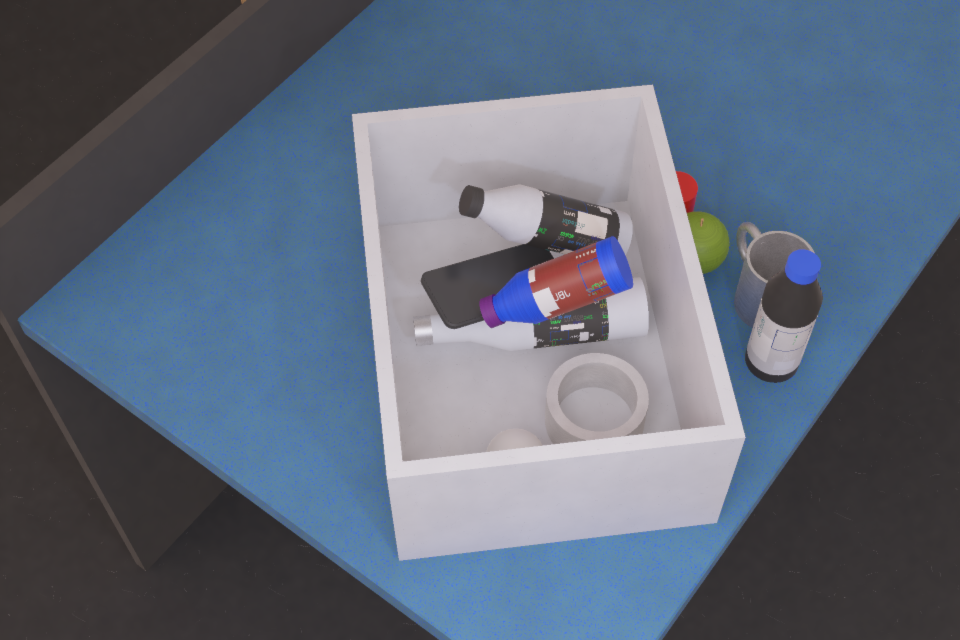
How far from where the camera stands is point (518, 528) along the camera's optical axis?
3.994 feet

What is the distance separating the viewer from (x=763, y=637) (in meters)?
1.877

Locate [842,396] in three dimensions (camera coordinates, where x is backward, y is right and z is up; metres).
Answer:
(-2.087, 0.563, -0.119)

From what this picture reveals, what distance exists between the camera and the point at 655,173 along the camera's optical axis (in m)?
1.302

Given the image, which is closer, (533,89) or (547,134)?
(547,134)

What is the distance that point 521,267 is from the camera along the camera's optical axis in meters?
1.327

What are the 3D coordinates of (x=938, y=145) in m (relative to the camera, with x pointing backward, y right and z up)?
(-1.512, 0.516, 0.197)

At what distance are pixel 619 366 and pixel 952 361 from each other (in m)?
1.025

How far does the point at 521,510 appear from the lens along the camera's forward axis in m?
1.186

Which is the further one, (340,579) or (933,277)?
(933,277)

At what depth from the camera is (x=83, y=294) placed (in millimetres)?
1410

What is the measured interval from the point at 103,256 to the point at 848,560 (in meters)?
1.139

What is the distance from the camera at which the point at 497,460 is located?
3.643 feet

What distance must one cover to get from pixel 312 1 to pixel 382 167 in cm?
28.2

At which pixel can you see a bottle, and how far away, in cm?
(560,285), 122.3 cm

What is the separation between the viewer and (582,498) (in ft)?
3.874

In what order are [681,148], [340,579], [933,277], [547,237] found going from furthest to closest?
[933,277] → [340,579] → [681,148] → [547,237]

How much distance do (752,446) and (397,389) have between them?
1.159 feet
